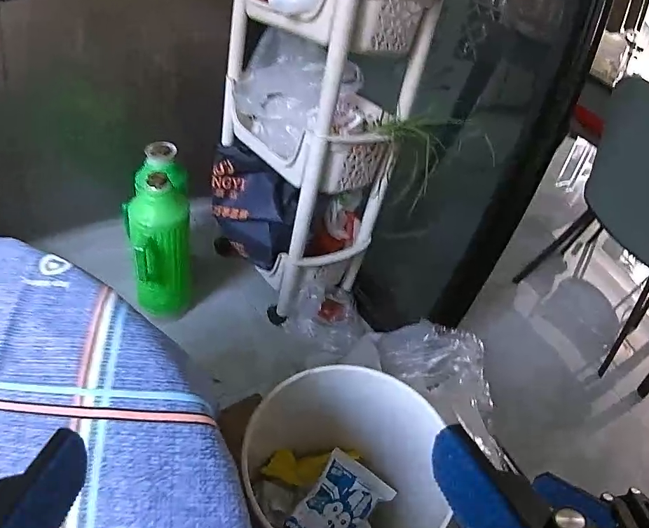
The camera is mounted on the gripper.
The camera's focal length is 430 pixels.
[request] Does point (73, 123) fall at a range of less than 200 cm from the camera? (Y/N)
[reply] Y
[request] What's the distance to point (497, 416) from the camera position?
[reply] 103.5 cm
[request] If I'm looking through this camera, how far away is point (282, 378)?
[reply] 90.4 cm
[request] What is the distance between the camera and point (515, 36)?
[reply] 57.8 cm
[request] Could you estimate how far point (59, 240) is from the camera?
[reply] 102.2 cm
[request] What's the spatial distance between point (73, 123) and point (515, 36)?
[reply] 94.1 cm
